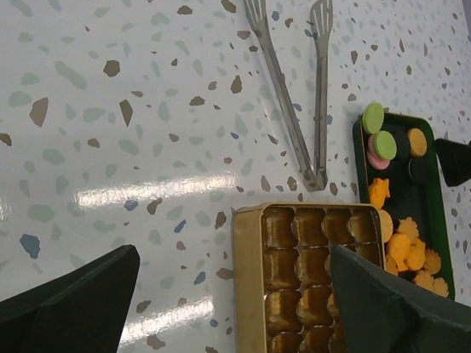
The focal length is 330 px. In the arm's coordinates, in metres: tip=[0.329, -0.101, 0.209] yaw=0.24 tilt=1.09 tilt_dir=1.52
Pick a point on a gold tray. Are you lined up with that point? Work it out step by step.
Gold tray: at (290, 331)
Spot straight below the gripper: (141, 251)
Error right in the image ≈ 0.144 m
Error up in the image ≈ -0.081 m
Image right, in the arm's axes = (cos(yaw), sin(yaw)) = (cos(0.24), sin(0.24)) = (0.971, 0.238)
Image up, in the arm's axes = (-sin(yaw), cos(yaw)) = (-0.238, 0.971)
Move = error right · image right + error up · image up = 0.144 · (0.971, 0.238) + (-0.081) · (-0.238, 0.971) = (0.159, -0.044) m
Target = tip + move = (0.329, -0.101) + (0.159, -0.044) = (0.488, -0.145) m
Length of the move = √(0.159² + (-0.044)²) = 0.165 m
Lined up (within 0.02 m)? 0.165 ≥ 0.02, so no
